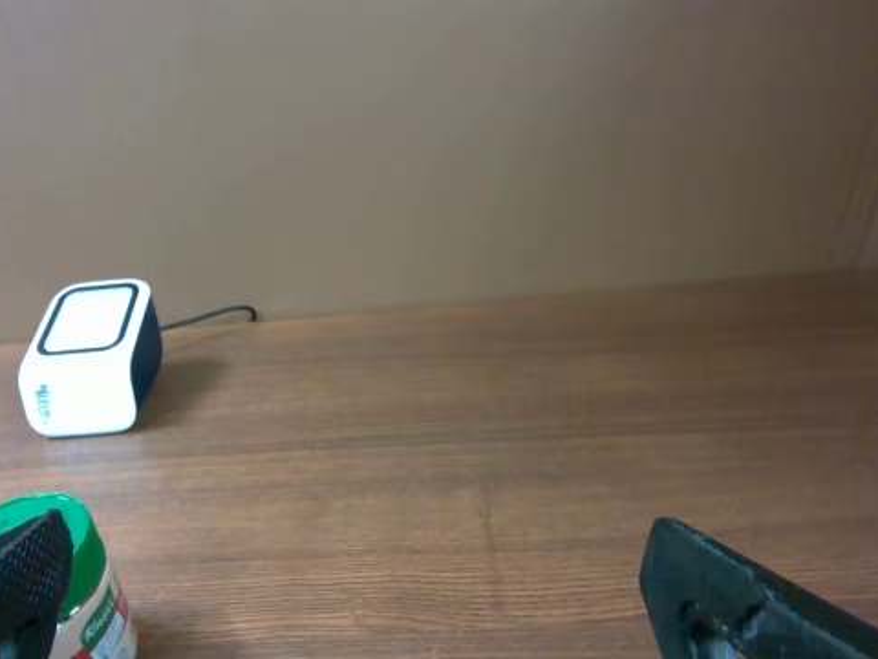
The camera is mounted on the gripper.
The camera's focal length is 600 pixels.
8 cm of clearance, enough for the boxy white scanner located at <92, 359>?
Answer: No
